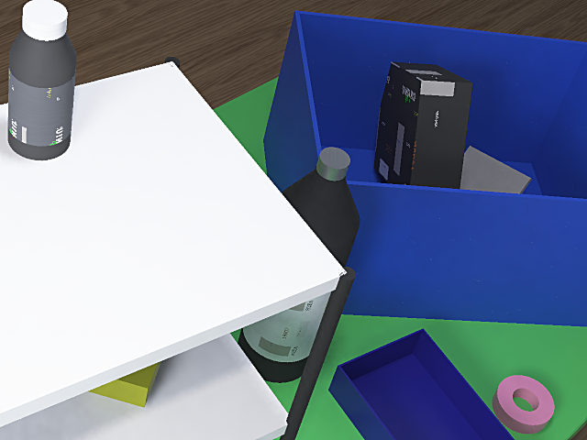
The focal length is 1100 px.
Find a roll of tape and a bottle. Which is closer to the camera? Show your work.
Roll of tape: pixel (517, 414), depth ≈ 125.3 cm
Bottle: pixel (41, 82), depth ≈ 77.2 cm
Depths: 77.2 < 125.3
Closer: bottle
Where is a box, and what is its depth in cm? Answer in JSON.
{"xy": [423, 126], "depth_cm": 128.3}
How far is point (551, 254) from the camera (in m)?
1.282
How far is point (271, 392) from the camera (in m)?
0.967
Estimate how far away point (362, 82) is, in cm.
144.9
